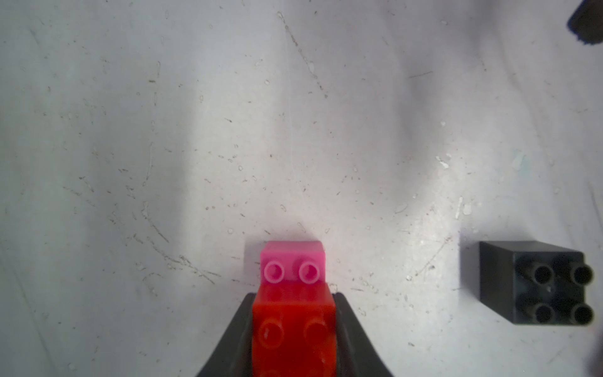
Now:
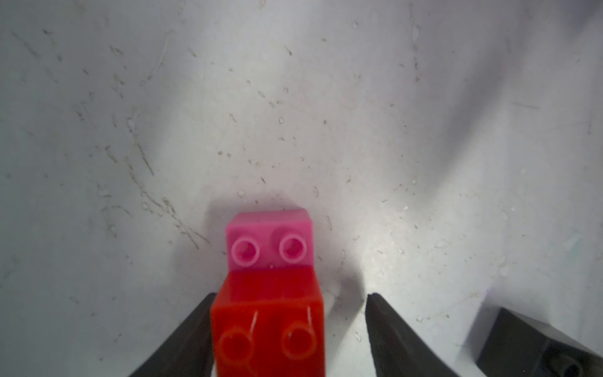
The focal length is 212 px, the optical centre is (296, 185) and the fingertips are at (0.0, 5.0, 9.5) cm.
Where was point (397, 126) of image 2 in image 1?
[325, 134]
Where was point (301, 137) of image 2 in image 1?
[258, 173]
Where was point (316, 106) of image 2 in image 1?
[260, 147]
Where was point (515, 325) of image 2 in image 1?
[497, 252]
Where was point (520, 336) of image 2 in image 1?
[503, 260]
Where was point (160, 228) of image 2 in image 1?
[183, 278]
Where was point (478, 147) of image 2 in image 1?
[394, 122]
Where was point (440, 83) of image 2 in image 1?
[344, 91]
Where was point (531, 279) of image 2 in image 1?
[496, 207]
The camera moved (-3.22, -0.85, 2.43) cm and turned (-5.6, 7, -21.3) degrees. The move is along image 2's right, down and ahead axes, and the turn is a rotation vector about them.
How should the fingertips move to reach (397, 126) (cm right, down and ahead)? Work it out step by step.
In image 1: (325, 134)
Lens distortion: small
Corrected for the turn = (325, 134) rotated by (5.6, -7, 21.3) degrees = (320, 122)
Parallax in x = 320 - 397 = -77 px
Pixels from centre = 320 - 296 = 24 px
Depth = (focal length · move right - pixels from centre · move ahead) / parallax = (212 · (-3.22) - 24 · 2.43) / (-77) = (-682.64 - 58.32) / (-77) = -740.96 / (-77) = 9.6 cm
Right of the camera ≈ 4.6 cm
Down from the camera ≈ -2.5 cm
From the fingertips = (right, down, depth) - fingertips = (4.6, -2.5, 9.6) - (0.0, 5.0, 9.5) = (4.6, -7.5, 0.1) cm
Is that point where the fingertips would close? no
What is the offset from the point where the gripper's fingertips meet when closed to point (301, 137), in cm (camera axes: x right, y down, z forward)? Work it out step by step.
In image 1: (258, 173)
Lens distortion: small
Corrected for the turn = (258, 173) rotated by (5.6, -7, 21.3) degrees = (242, 133)
Parallax in x = 242 - 301 = -59 px
Pixels from centre = 242 - 296 = -54 px
Depth = (focal length · move right - pixels from centre · move ahead) / parallax = (212 · (-3.22) - (-54) · 2.43) / (-59) = (-682.64 - (-131.22)) / (-59) = -551.42 / (-59) = 9.3 cm
Right of the camera = (x - centre x) · depth / focal length = (301 - 296) · 9.3 / 212 = 0.2 cm
Down from the camera = (y - centre y) · depth / focal length = (137 - 185) · 9.3 / 212 = -2.1 cm
From the fingertips = (right, down, depth) - fingertips = (0.2, -2.1, 9.3) - (0.0, 5.0, 9.5) = (0.2, -7.1, -0.2) cm
Is that point where the fingertips would close? no
